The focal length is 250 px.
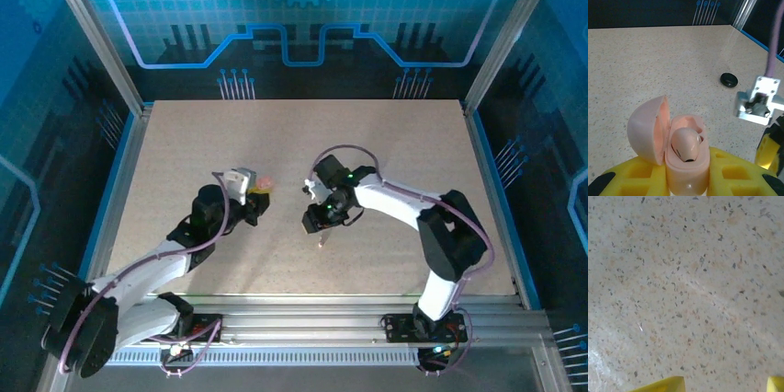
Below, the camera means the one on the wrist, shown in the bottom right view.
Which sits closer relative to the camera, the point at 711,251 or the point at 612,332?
the point at 711,251

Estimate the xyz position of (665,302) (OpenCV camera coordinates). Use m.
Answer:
(-0.013, 0.006, 0.171)

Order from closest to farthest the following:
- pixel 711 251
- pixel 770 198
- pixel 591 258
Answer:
pixel 770 198 < pixel 711 251 < pixel 591 258

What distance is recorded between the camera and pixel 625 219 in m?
0.173

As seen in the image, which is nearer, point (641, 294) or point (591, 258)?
point (641, 294)

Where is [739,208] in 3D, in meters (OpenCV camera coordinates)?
(0.028, -0.045, 0.128)

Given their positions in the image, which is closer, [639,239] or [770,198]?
[770,198]

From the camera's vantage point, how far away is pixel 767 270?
127 millimetres

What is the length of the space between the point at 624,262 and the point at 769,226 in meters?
0.106

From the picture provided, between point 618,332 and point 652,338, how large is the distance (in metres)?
0.035

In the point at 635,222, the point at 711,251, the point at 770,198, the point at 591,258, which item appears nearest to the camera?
the point at 770,198

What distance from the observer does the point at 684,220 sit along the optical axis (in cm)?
14.8

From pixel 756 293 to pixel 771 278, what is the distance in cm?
1.2

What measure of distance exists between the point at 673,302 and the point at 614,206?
77 millimetres

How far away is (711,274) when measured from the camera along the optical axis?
5.77 inches

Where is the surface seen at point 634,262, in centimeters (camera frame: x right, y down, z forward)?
(-3.5, -2.2, 17.8)

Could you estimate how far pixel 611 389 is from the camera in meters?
0.229

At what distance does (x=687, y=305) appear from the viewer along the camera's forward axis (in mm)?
162

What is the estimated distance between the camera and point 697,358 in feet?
0.549

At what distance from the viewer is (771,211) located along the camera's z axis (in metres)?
0.120

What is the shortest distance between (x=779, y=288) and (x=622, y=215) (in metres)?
0.115

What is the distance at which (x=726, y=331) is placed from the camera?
0.492 ft

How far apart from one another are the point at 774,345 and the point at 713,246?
6.7 centimetres
